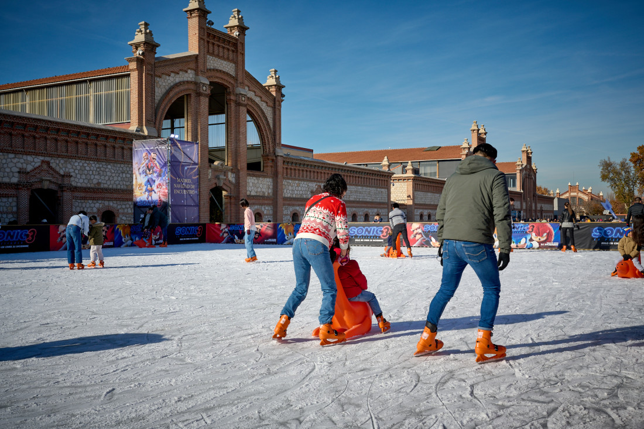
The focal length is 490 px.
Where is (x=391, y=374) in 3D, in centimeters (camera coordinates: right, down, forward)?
(54, 125, 382)

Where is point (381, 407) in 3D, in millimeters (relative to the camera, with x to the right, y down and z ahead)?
(385, 1246, 3168)

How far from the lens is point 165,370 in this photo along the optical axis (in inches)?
155

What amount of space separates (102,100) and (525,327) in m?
27.5

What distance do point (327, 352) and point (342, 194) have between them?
155 centimetres

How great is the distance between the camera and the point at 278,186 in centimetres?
3478

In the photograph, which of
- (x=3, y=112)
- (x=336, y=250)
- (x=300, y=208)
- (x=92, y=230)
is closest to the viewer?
(x=336, y=250)

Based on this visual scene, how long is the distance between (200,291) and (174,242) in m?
17.5

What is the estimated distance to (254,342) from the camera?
15.9ft

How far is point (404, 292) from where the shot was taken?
8.10 metres

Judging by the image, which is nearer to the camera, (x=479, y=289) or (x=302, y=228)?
(x=302, y=228)

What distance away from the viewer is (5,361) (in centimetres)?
418

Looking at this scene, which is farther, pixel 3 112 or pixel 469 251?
pixel 3 112

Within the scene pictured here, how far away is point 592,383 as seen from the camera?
3584mm

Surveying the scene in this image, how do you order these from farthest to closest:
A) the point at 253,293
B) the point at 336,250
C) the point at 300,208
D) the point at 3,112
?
1. the point at 300,208
2. the point at 3,112
3. the point at 253,293
4. the point at 336,250

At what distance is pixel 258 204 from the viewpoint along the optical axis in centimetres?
3366

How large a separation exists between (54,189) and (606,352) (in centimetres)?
2386

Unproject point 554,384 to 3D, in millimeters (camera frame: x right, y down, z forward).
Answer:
(1705, 1244, 3586)

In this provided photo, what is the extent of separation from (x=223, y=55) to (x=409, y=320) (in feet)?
95.4

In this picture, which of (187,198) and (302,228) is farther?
(187,198)

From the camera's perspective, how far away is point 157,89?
2694 cm

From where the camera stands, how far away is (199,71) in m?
29.4

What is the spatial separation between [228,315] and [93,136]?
2139 cm
